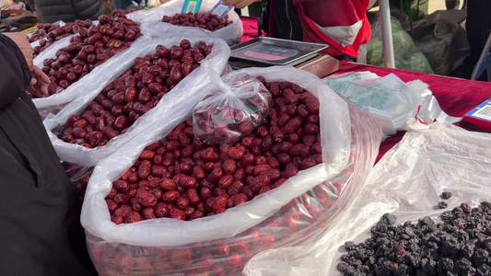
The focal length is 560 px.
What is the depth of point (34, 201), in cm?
106.5
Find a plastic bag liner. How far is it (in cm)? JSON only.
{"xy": [148, 118], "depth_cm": 126.1}
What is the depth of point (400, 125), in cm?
132.4
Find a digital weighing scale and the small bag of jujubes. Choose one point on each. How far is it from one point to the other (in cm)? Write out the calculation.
Digital weighing scale: at (283, 55), depth ≈ 155.6 cm
Small bag of jujubes: at (231, 109), depth ≈ 120.2 cm
Gap across the image ≈ 21.8 cm
Depth gap = 155.6 − 120.2 = 35.4 cm
Straight-line distance = √(gap across the image² + depth gap²) = √(21.8² + 35.4²) = 41.6 cm
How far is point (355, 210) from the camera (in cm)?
114.4
